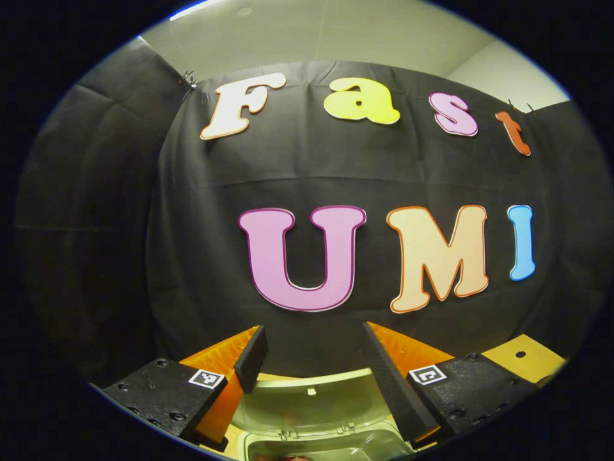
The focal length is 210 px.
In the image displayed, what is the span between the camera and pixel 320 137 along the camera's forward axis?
0.488 meters

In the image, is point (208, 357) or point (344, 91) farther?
point (344, 91)

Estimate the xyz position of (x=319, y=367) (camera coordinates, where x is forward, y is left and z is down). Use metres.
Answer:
(0.502, -0.035, 0.480)

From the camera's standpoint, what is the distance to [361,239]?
18.39 inches

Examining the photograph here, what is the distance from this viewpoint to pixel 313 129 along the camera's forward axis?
0.491m

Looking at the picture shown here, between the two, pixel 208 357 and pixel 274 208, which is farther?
pixel 274 208

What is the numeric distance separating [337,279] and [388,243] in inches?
6.19

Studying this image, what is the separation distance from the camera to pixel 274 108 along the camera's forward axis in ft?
1.656

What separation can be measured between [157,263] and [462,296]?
0.921 m

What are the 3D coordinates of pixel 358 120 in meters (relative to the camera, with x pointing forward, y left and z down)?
(0.483, -0.141, -0.350)

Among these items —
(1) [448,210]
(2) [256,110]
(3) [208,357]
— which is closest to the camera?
(3) [208,357]

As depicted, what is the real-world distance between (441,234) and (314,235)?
32.9 centimetres

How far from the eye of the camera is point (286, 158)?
1.614 feet

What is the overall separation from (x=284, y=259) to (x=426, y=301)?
0.397 meters

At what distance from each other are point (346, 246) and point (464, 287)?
378 millimetres

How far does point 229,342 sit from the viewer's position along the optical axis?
108mm

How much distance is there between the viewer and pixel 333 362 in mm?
492

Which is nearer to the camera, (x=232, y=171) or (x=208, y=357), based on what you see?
(x=208, y=357)

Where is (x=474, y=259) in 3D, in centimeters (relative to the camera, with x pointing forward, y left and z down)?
(42.6, -47.0, 9.0)

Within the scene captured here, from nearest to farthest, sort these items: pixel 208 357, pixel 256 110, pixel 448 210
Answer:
pixel 208 357
pixel 448 210
pixel 256 110

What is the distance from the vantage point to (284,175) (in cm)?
49.1

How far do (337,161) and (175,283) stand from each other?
640 mm

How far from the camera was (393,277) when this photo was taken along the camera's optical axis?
458mm
